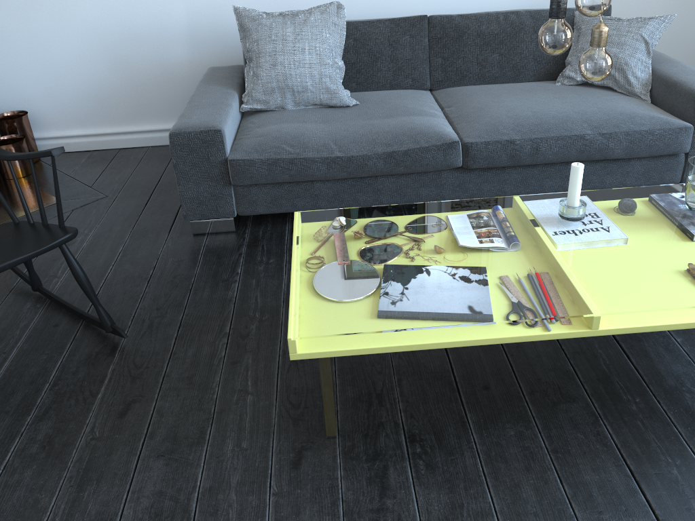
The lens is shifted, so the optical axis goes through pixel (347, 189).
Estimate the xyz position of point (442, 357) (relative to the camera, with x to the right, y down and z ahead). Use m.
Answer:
(0.29, 0.51, 1.82)

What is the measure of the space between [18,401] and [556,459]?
59.2 inches

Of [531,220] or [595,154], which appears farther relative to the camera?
[531,220]

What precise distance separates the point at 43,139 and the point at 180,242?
1.56 m

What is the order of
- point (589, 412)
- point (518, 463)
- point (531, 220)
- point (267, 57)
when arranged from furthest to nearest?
1. point (531, 220)
2. point (267, 57)
3. point (589, 412)
4. point (518, 463)

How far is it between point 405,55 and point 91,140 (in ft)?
6.30

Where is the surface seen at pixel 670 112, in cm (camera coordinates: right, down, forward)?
(142, -34, 262)

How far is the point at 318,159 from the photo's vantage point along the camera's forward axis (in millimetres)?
2418

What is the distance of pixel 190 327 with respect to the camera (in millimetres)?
2011

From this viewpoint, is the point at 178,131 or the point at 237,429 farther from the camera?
the point at 178,131

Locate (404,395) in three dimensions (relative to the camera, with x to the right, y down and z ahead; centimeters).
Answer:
(16, 58, 169)

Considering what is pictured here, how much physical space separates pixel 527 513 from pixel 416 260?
34.8 ft

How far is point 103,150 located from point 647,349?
3026mm

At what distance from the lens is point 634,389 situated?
5.47 ft

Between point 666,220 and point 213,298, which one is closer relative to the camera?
point 213,298

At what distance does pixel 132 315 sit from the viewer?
82.3 inches

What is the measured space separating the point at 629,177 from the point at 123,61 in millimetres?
2680

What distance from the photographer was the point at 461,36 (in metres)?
3.01

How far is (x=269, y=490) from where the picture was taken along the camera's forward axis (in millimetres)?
1441

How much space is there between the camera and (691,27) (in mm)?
3460

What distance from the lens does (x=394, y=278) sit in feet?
38.4

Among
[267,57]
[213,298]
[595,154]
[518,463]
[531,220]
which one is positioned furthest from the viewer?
[531,220]

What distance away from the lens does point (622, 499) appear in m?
1.37
